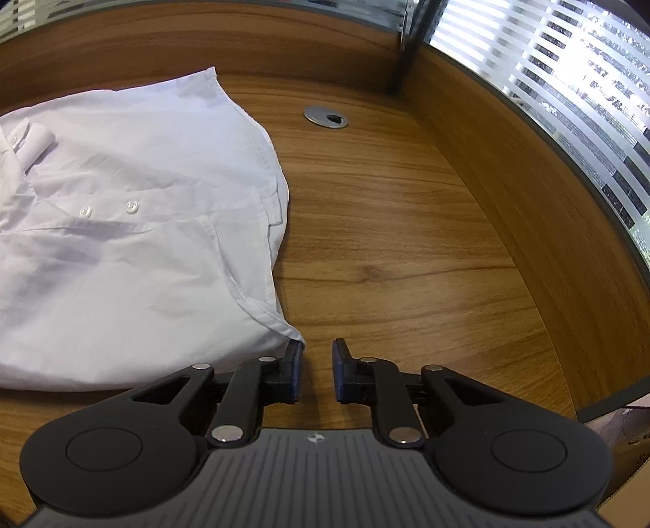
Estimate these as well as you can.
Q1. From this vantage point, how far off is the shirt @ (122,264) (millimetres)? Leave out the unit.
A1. 159

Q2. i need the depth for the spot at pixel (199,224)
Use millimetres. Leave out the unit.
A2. 169

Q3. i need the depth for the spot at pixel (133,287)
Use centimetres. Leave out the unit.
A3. 14.7

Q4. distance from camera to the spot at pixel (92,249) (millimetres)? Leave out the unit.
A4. 154

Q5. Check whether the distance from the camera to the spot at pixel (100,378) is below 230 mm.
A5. yes

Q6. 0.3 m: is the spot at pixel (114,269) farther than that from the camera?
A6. no

